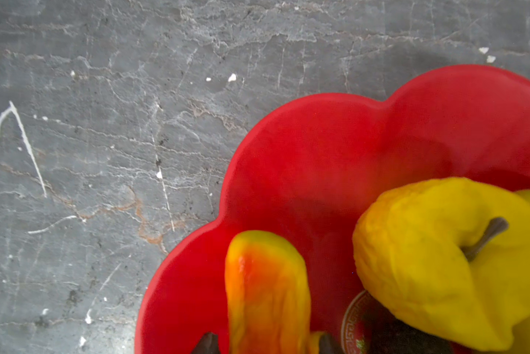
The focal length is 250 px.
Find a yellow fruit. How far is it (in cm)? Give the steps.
Location: (465, 301)
Endpoints: (427, 333), (477, 182)
Apparent span = sqrt((477 - 427)^2 + (333 - 182)^2) = 159 px
Real span ≈ 5.8 cm
Distance = focal length * real span / apparent span = 250 * 5.8 / 159 = 9.1 cm
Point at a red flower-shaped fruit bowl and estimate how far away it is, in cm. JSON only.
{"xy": [470, 121], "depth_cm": 11.6}
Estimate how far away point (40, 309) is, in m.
0.15
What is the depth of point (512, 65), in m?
0.16
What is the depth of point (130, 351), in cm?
15.0
